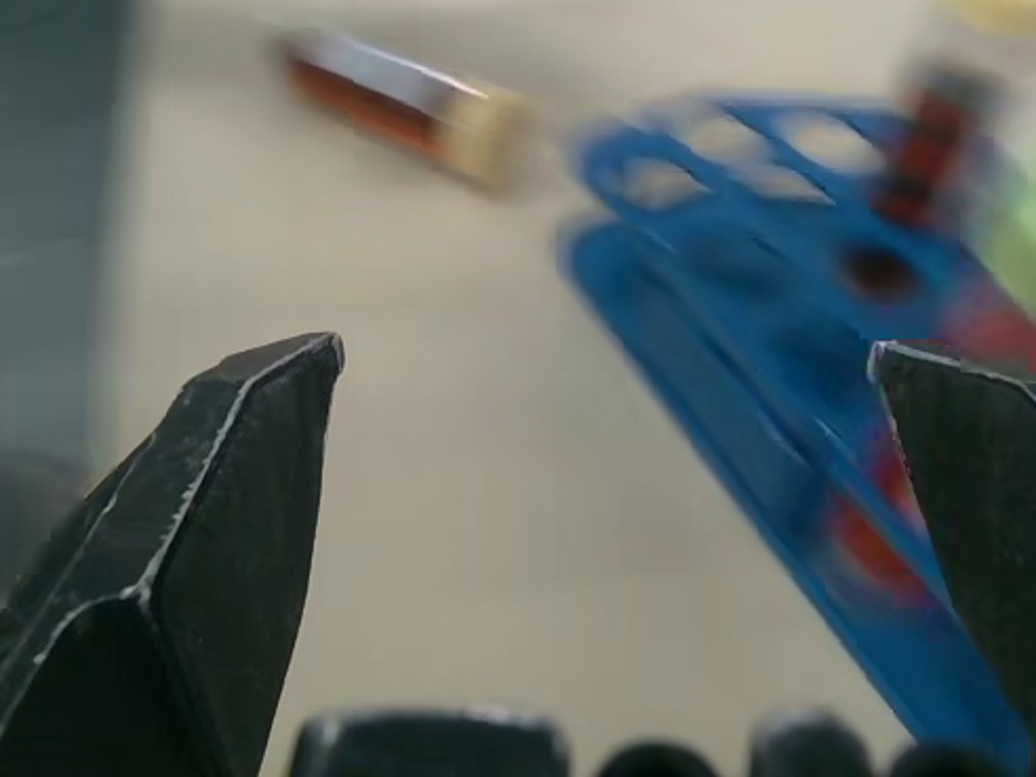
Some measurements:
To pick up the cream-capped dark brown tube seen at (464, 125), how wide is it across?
Approximately 29 mm
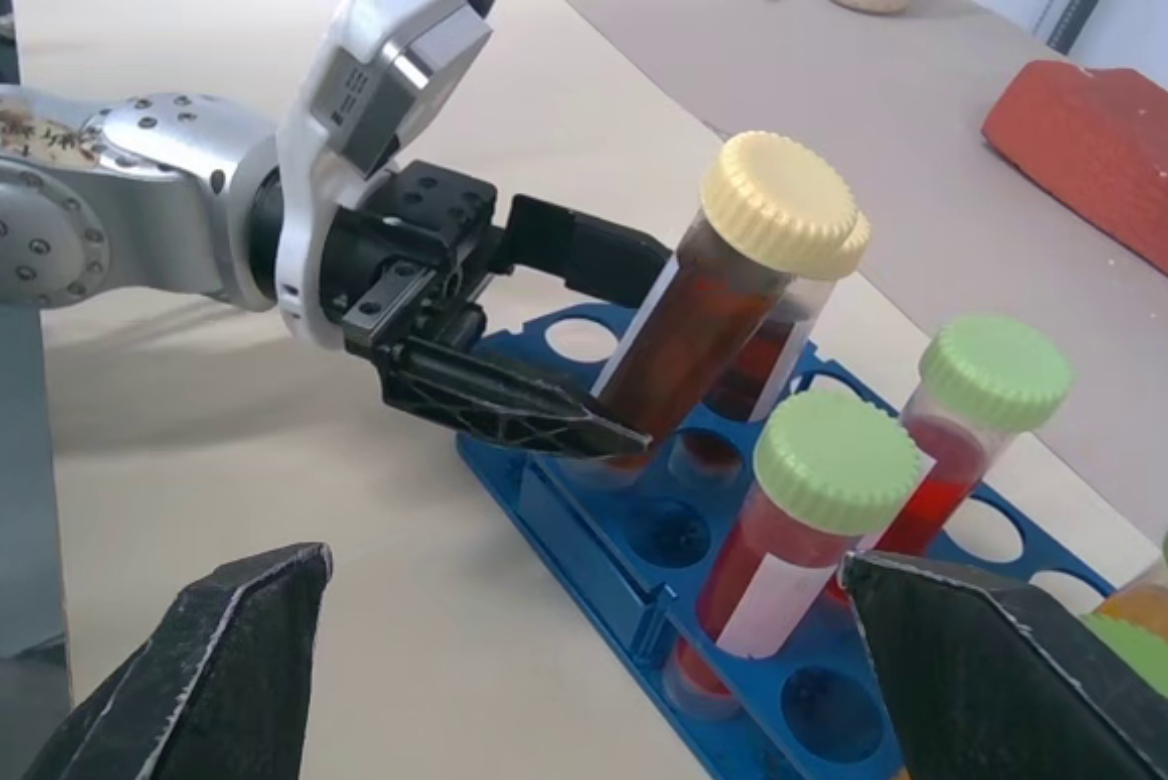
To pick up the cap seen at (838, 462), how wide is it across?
Approximately 32 mm
